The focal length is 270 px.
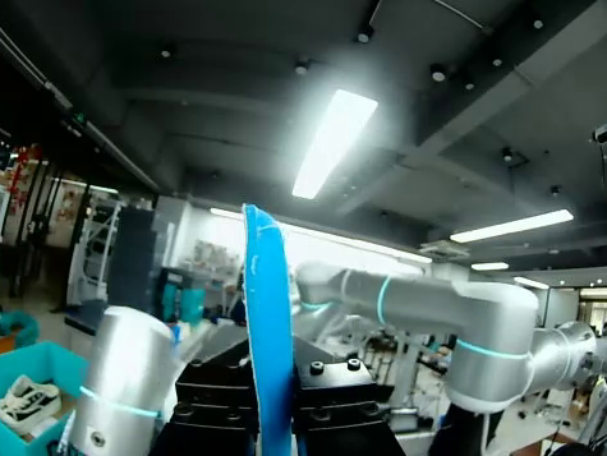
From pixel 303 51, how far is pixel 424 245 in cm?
385.4

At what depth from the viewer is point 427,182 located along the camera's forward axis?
301.1cm

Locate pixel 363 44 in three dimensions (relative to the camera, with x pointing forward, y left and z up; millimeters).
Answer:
(1543, -454, 1287)

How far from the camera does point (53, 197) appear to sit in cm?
279.7

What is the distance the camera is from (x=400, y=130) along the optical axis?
7.694ft

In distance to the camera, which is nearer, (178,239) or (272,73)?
(272,73)

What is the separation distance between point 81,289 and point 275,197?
3563mm

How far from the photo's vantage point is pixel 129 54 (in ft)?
5.75

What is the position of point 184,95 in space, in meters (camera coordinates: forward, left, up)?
(2.130, 1.071, 1.265)

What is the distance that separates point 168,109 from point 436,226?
4.39 metres

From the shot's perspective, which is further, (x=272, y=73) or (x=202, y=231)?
(x=202, y=231)

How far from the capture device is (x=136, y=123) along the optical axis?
2.71 metres

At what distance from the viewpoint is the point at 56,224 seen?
2.94 m

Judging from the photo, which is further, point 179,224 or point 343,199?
point 179,224

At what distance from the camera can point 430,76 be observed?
1625 millimetres

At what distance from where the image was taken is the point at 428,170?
9.064ft

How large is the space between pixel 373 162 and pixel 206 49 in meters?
2.14
